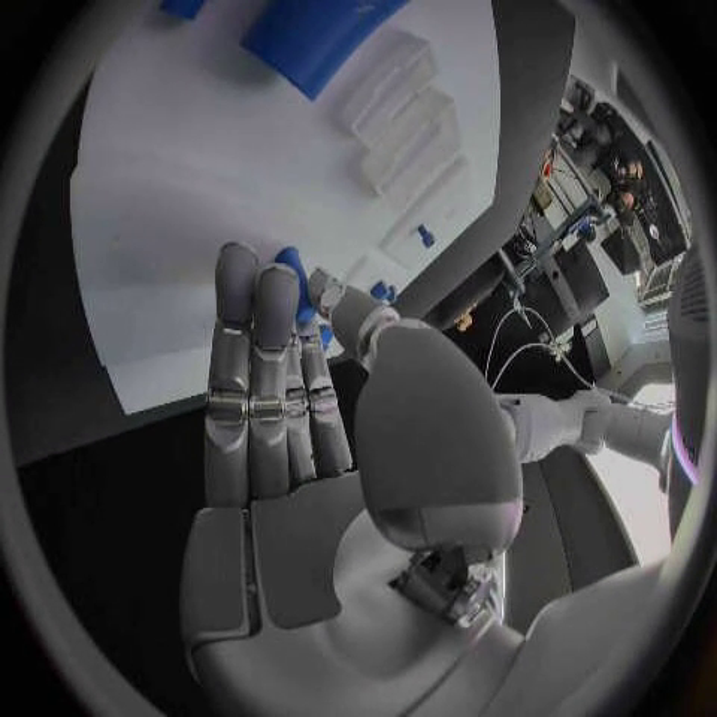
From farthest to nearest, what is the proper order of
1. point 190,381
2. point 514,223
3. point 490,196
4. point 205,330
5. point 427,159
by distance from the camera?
point 514,223 > point 490,196 > point 190,381 > point 205,330 > point 427,159

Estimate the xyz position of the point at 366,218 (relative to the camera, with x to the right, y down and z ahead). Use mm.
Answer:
(12, -94, 154)

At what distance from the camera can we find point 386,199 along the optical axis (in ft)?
0.475

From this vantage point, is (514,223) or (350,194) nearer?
(350,194)

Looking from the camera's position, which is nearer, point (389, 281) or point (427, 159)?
point (427, 159)

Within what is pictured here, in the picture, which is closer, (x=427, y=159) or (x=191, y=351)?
(x=427, y=159)

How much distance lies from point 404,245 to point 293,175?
0.157 meters

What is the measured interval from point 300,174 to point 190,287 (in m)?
0.093

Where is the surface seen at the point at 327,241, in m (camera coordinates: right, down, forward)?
(-0.020, -0.077, 0.153)

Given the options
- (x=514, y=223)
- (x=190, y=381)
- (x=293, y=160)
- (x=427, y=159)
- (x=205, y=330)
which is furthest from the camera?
(x=514, y=223)

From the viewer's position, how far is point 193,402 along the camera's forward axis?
0.231 m

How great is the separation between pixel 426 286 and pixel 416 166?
33.3 cm

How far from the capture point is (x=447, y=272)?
17.15 inches

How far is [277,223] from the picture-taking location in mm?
114

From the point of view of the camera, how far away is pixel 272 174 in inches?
3.40

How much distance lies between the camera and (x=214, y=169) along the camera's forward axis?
0.216 feet

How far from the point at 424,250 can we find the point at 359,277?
0.357 ft

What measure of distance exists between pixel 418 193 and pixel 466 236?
0.230m

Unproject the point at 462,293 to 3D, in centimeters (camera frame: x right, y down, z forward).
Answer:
(79.8, -37.7, 130.9)

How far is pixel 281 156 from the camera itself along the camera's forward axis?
3.19 inches

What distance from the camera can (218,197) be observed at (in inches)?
3.08

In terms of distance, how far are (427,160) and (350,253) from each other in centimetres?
9.6

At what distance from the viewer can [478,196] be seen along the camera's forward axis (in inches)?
8.03
